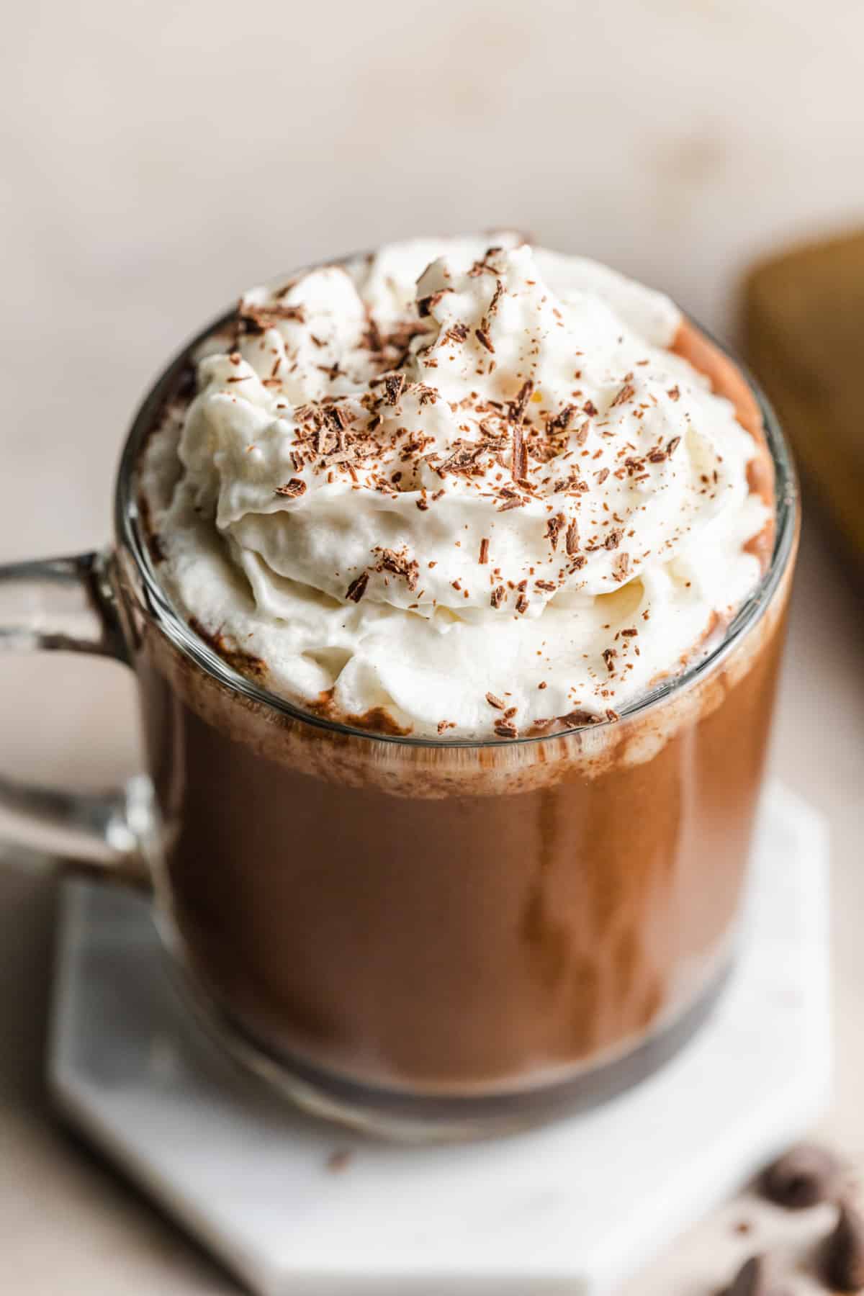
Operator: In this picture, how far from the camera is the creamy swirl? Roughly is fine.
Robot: I'd say 32 centimetres.
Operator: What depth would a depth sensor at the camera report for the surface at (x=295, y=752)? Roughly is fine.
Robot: Somewhere near 33 centimetres.
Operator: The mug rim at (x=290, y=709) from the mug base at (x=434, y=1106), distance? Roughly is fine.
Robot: Roughly 8 centimetres.
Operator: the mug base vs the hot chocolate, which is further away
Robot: The mug base is the farther one.
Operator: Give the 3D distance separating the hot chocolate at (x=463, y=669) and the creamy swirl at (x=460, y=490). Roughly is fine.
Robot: They're about 2 centimetres apart.
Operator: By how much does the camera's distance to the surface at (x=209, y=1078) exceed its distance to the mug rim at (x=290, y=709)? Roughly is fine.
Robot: Just about 7 centimetres.
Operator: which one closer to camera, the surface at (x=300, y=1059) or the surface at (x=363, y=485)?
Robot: The surface at (x=363, y=485), it seems.
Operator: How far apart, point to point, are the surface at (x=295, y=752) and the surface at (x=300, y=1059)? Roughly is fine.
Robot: I get 7 centimetres.
